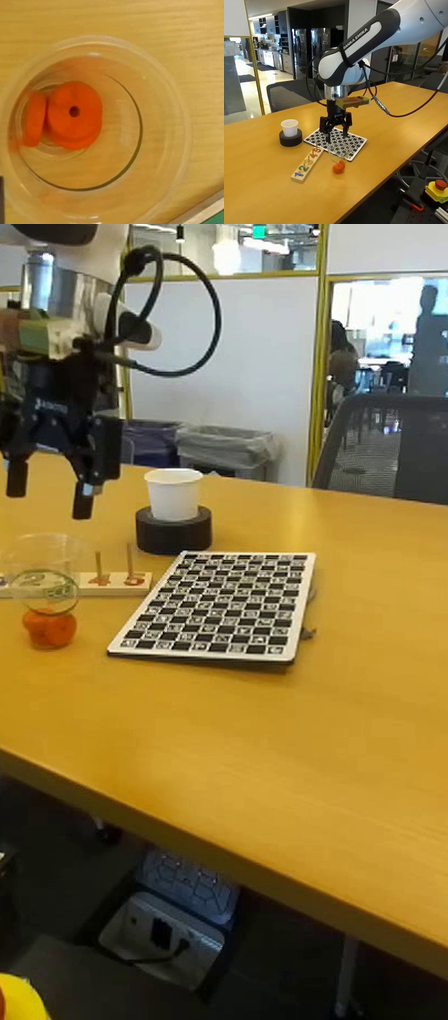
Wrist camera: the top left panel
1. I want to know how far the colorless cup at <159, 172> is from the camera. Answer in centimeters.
32.4 cm
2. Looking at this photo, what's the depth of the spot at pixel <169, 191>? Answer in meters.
0.327 m
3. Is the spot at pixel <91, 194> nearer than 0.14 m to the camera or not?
no
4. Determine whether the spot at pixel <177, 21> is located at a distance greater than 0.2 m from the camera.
yes
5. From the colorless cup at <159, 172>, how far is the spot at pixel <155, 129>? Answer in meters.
0.032 m
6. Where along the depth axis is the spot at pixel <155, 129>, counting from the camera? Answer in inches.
12.6 in
